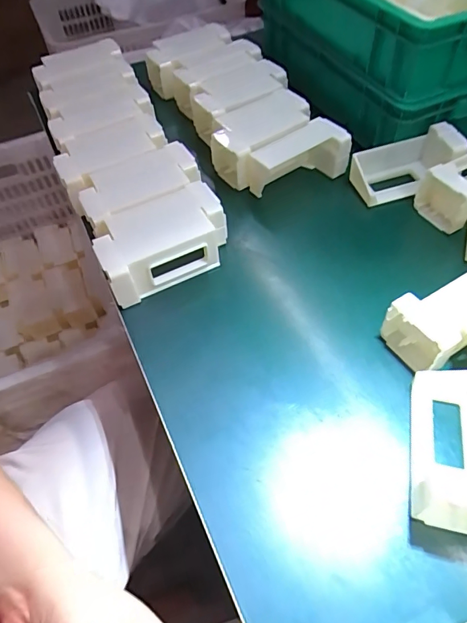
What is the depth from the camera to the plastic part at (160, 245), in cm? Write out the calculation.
Edge pixels: (102, 269), (225, 215)
Physical size across the line of sight ≈ 13.2 cm
Apparent size = sqrt((225 - 102)^2 + (269 - 215)^2) = 134 px
Focal length ≈ 450 px
Distance from the camera = focal length * physical size / apparent size = 450 * 13.2 / 134 = 44.3 cm
